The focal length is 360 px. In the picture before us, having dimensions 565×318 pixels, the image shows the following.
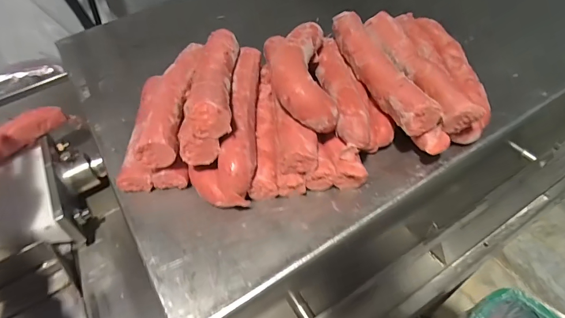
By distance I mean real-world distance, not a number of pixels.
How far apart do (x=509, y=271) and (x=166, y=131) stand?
4.762 ft

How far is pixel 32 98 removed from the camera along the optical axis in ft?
2.352

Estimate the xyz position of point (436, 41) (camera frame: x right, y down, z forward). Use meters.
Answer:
(0.210, -0.160, 0.495)

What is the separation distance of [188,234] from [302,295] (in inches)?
6.00

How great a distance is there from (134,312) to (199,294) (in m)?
0.126

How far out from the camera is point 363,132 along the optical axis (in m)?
0.357

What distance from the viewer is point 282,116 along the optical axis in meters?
0.375

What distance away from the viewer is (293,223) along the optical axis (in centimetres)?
37.7

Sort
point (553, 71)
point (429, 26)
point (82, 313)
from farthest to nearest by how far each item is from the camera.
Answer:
point (553, 71)
point (429, 26)
point (82, 313)

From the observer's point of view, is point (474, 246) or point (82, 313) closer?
point (82, 313)

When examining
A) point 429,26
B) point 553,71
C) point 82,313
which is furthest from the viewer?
point 553,71

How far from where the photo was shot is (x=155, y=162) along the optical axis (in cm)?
37.4

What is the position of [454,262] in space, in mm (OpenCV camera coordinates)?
(246, 148, 519)

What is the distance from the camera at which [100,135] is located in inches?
18.94

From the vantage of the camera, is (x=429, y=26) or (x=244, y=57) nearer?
(x=244, y=57)

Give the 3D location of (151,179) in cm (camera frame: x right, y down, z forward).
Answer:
(-14.4, 2.3, 40.0)

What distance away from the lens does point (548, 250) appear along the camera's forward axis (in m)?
1.391

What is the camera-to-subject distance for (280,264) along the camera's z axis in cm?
35.0

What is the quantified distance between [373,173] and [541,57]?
16.72 inches

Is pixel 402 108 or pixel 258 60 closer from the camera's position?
pixel 402 108

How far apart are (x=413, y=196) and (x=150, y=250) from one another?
27.7 cm

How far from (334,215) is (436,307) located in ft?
3.450

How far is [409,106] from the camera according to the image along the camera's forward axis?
36.4cm
